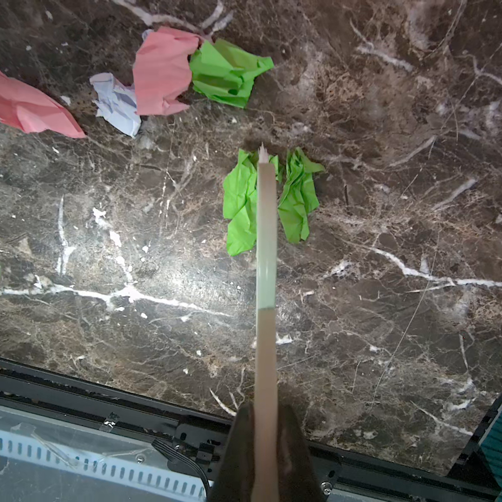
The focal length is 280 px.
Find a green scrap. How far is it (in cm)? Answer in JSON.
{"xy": [225, 68], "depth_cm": 21.0}
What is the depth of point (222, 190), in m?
0.253
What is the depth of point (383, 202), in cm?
25.6
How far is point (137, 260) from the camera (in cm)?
27.1
